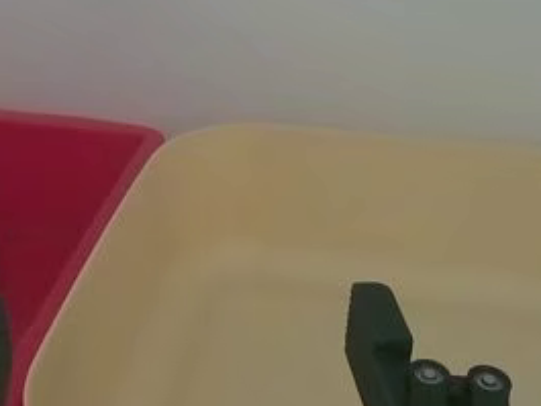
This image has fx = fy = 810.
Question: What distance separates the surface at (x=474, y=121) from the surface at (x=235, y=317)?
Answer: About 15.8 centimeters

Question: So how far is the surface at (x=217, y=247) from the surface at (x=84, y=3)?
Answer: About 15.2 centimeters

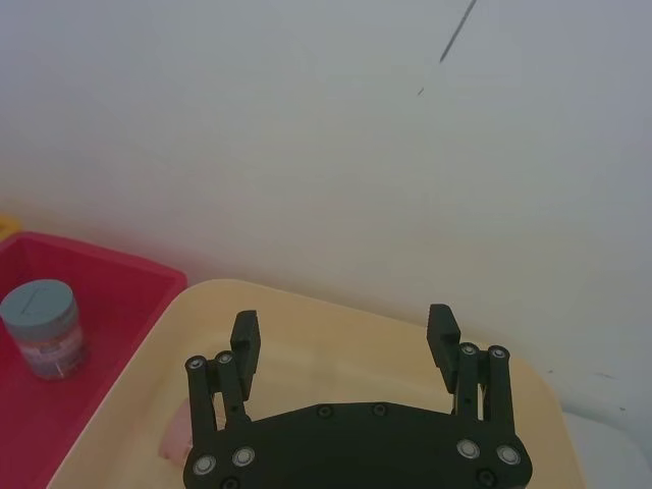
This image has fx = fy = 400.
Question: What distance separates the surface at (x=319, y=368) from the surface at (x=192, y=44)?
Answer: About 31.1 centimeters

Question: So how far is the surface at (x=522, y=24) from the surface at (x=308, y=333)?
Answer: About 30.4 centimeters

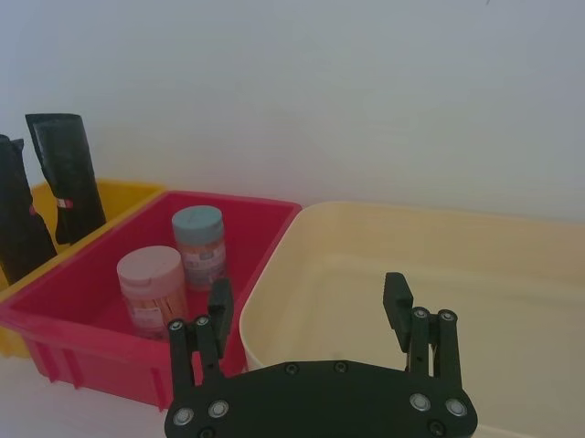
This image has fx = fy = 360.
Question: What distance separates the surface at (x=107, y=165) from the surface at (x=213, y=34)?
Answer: About 25.8 centimeters

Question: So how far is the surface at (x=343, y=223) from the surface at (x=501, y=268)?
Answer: About 17.4 centimeters

